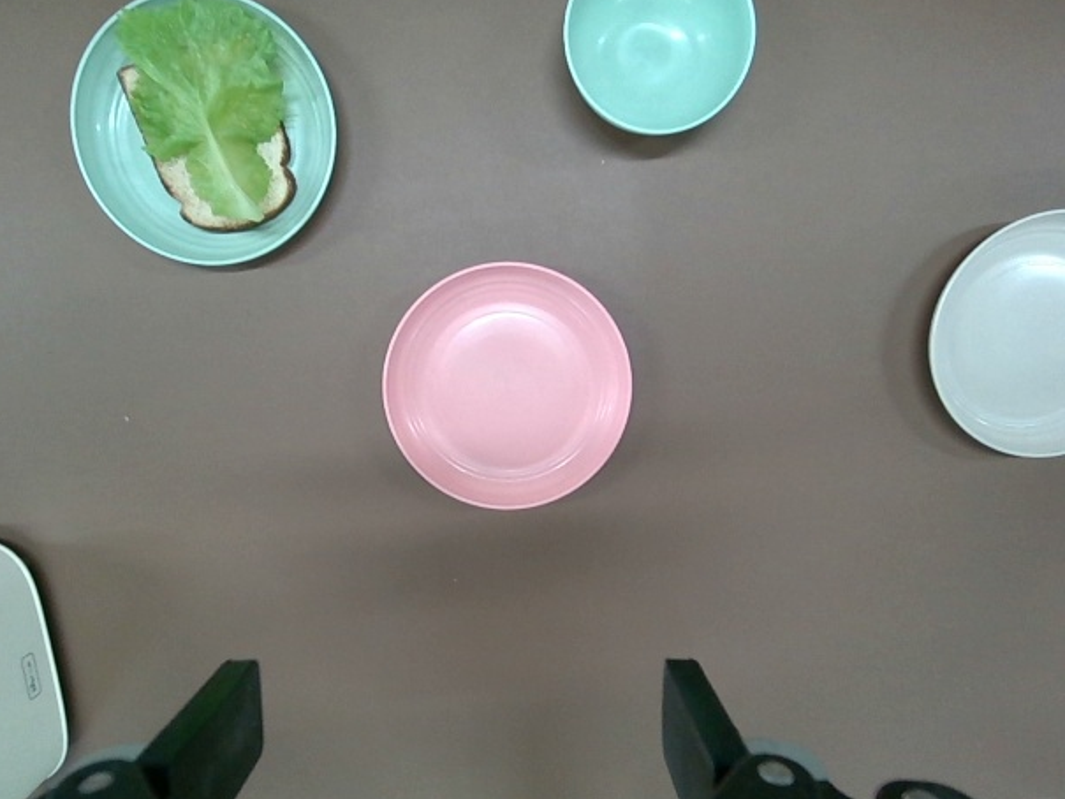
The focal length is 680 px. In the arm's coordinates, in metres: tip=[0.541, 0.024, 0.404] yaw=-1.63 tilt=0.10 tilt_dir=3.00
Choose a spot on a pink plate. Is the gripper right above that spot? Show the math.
Pink plate: at (507, 386)
Going straight down, the gripper lands at: (498, 399)
Offset right in the image: about 0.008 m
Offset up in the image: about 0.012 m
Image right, in the arm's axes = (cos(yaw), sin(yaw)) = (cos(-1.63), sin(-1.63)) = (-0.059, -0.998)
Image up, in the arm's axes = (-sin(yaw), cos(yaw)) = (0.998, -0.059)
Move = offset right * image right + offset up * image up = 0.008 * (-0.059, -0.998) + 0.012 * (0.998, -0.059) = (0.012, -0.009) m
New position = tip + move = (0.541, 0.024) + (0.012, -0.009) = (0.553, 0.015) m
Distance to move = sqrt(0.012^2 + (-0.009)^2) = 0.015 m
Lined up (within 0.02 m)? 0.015 < 0.02, so yes
